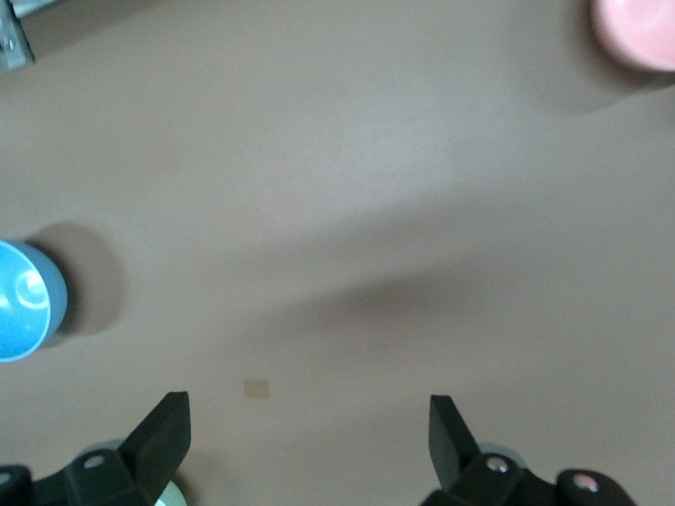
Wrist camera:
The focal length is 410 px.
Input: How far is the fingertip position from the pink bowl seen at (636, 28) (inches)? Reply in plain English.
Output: That's about 16.5 in.
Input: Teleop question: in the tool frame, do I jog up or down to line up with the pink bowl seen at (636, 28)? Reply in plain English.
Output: It's up.
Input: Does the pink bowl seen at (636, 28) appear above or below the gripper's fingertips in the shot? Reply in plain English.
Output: The pink bowl seen at (636, 28) appears above the gripper's fingertips in the shot.
